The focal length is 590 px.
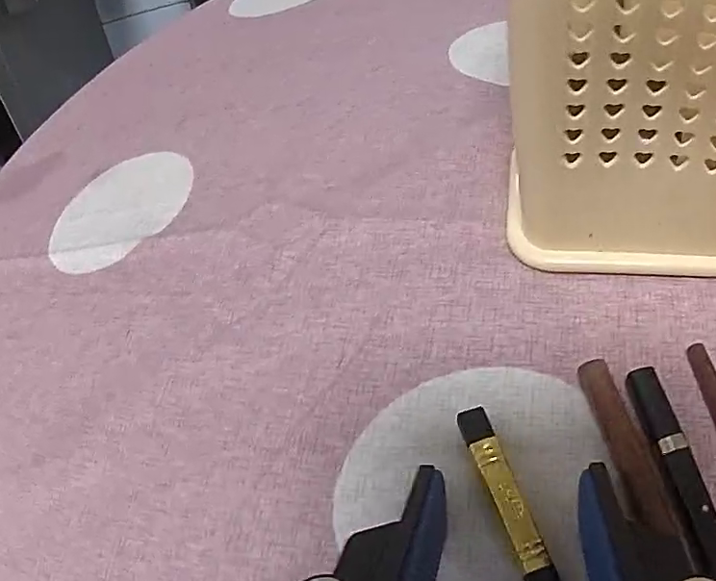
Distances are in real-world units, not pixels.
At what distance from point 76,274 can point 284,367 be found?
106 millimetres

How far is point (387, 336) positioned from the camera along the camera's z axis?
0.158 metres

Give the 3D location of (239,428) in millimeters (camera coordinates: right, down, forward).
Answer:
(-32, 35, 150)

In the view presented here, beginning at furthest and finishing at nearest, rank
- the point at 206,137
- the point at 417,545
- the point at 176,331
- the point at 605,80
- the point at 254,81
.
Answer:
the point at 254,81, the point at 206,137, the point at 176,331, the point at 605,80, the point at 417,545

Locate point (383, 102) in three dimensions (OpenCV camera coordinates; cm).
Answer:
(0.8, -7.7, 23.4)

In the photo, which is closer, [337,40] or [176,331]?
[176,331]

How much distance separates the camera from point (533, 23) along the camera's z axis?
107 mm

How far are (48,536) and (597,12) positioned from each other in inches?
7.36

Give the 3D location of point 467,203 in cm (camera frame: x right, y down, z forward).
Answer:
(3.4, -2.8, 18.4)

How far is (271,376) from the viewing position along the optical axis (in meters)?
0.158

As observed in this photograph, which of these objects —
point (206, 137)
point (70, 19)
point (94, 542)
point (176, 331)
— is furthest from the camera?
point (70, 19)

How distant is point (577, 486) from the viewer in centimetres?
11.9

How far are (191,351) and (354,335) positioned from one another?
5.1 centimetres

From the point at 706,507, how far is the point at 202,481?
120 mm

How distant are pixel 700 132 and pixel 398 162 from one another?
110 millimetres

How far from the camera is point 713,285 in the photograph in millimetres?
143

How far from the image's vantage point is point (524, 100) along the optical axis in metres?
0.125

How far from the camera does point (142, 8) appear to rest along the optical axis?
0.770m

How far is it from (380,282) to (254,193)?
6.9 centimetres

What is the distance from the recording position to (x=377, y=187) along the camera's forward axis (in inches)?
7.80

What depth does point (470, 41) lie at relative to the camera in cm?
25.7

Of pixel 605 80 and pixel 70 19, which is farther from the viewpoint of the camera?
pixel 70 19

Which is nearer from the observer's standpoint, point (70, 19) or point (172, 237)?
point (172, 237)
